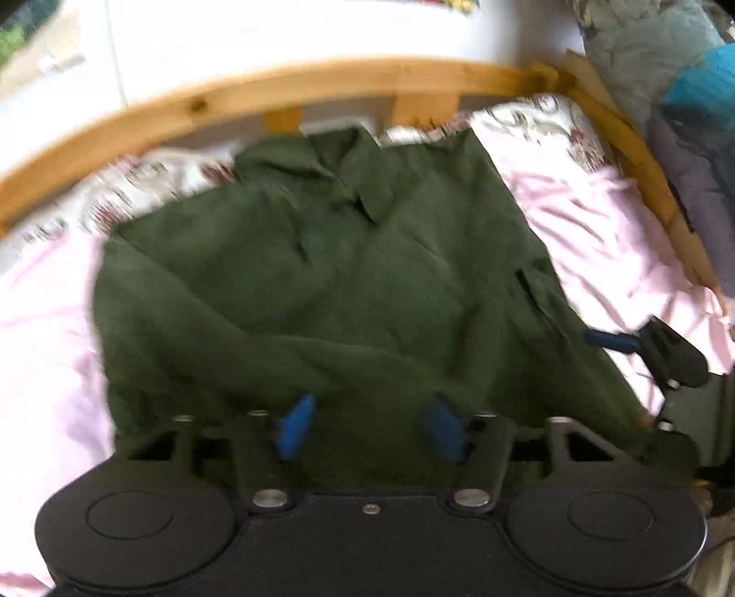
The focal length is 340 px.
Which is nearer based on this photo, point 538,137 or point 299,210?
point 299,210

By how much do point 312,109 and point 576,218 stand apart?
1.363 feet

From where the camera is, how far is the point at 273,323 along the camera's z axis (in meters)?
0.341

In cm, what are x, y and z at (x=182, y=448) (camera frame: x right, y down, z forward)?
(-4.8, 3.5, 7.2)

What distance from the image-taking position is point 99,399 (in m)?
0.229

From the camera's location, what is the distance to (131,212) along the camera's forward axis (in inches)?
12.68

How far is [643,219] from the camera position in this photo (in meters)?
0.446

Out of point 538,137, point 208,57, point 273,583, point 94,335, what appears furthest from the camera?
point 538,137

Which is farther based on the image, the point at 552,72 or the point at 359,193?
the point at 552,72

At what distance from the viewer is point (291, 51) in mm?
383

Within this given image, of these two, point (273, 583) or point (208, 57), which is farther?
point (208, 57)

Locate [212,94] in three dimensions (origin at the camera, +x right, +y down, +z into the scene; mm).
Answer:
(-201, -278, 332)

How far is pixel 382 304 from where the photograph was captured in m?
0.374

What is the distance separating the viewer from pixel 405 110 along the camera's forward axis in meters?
0.478

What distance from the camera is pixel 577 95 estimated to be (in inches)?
19.53

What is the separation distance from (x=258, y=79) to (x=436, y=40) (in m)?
0.331

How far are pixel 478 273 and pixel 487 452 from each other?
1.088ft

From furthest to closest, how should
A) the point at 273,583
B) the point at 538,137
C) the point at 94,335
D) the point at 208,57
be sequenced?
the point at 538,137 → the point at 208,57 → the point at 94,335 → the point at 273,583

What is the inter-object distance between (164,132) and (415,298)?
388 mm

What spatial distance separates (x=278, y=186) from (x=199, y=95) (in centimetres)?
17.0

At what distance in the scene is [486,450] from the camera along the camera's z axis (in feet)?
0.254

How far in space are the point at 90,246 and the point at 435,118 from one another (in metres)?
0.546

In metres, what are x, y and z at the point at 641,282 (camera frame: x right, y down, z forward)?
(0.433, -0.050, 0.420)
